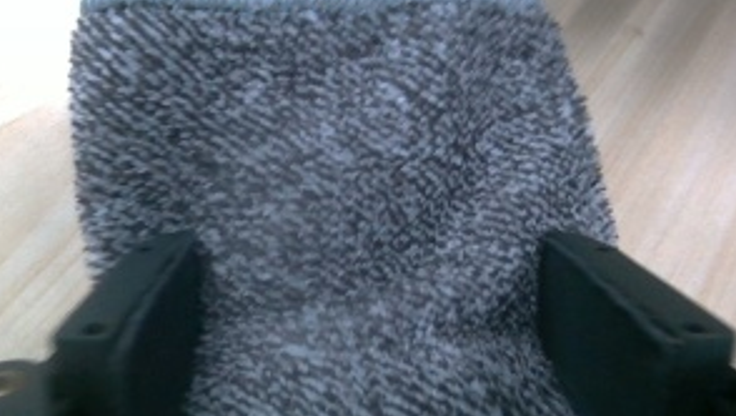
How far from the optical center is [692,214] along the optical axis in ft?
0.448

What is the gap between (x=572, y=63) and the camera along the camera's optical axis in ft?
0.522

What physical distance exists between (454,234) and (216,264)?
4.2 cm

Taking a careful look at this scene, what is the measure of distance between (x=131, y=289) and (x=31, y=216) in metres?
0.062

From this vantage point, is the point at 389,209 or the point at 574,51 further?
the point at 574,51

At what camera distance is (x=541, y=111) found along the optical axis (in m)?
0.103

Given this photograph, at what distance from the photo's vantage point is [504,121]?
0.102 metres

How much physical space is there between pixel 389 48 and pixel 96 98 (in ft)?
0.166

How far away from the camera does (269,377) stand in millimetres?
84

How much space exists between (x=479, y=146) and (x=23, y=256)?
0.319 feet

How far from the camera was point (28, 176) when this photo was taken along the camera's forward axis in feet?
0.396

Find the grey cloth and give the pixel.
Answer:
(336, 246)

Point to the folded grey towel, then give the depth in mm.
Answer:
(349, 186), 93 mm

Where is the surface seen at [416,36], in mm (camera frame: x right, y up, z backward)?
(8, 30, -98)

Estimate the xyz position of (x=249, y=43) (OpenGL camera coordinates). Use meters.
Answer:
(-0.021, 0.028, -0.093)

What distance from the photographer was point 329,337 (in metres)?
0.090

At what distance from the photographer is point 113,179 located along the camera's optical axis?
0.089 metres

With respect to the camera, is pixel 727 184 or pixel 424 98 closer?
pixel 424 98

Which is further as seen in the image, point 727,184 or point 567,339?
point 727,184
